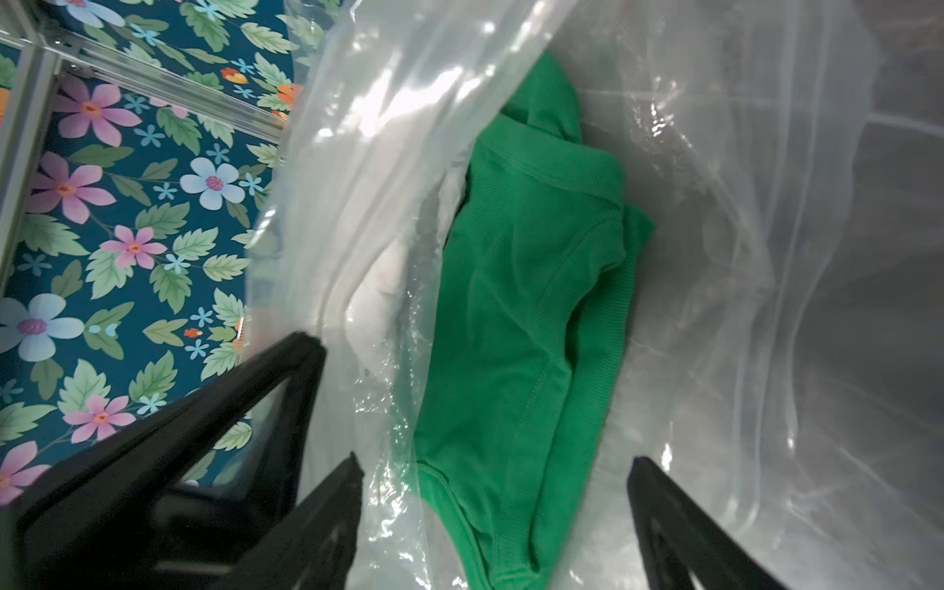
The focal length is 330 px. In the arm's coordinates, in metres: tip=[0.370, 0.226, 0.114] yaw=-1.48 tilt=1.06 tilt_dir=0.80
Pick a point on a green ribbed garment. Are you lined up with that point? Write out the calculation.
Green ribbed garment: at (526, 306)
Spot straight below the gripper: (644, 441)
Error right in the picture ≈ -0.040 m
Error up in the picture ≈ 0.064 m
Picture right, in the arm's axes = (cos(yaw), sin(yaw)) = (cos(-1.48), sin(-1.48)) = (0.091, -0.996)
Picture up, in the arm's axes = (-sin(yaw), cos(yaw)) = (0.996, 0.091)
Move = error right * picture right + error up * picture up = -0.040 * (0.091, -0.996) + 0.064 * (0.996, 0.091) = (0.060, 0.046) m
New position = tip + move = (0.370, 0.226) + (0.060, 0.046) = (0.430, 0.272) m
Distance to move = sqrt(0.060^2 + 0.046^2) = 0.076 m
Lined up (within 0.02 m)? 0.076 >= 0.02, so no
